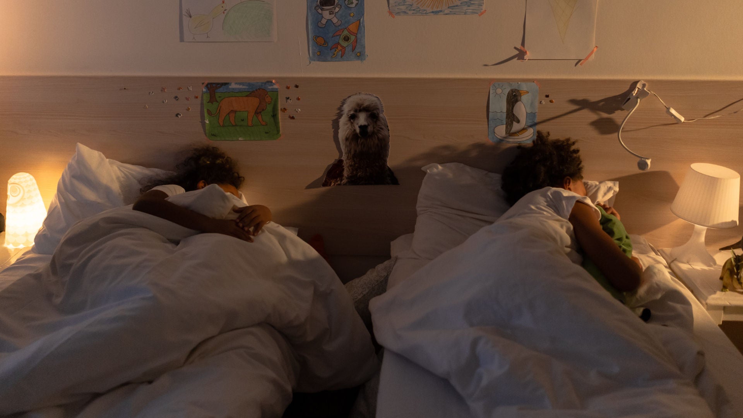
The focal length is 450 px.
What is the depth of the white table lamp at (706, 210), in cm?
155.6
